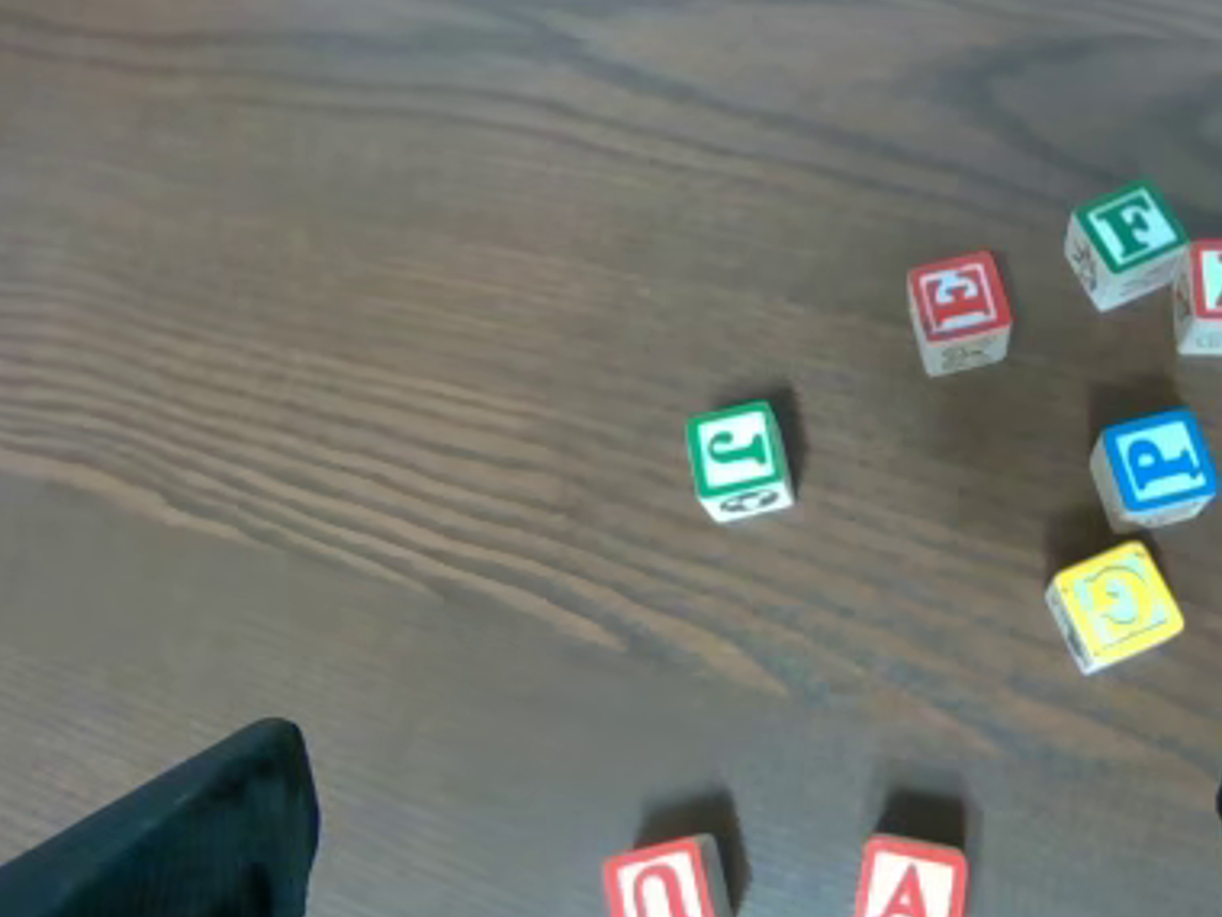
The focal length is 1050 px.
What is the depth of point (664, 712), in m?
0.361
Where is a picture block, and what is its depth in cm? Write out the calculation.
Pixel: (956, 287)
Edge pixels: (948, 263), (973, 366)
Span in the image = sqrt((973 - 948)^2 + (366 - 263)^2) = 106 px
Actual span: about 3.8 cm
Distance from the camera = focal length * actual span / span in the image = 1050 * 3.8 / 106 = 37.6 cm
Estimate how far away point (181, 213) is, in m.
0.469
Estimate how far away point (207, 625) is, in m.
0.398
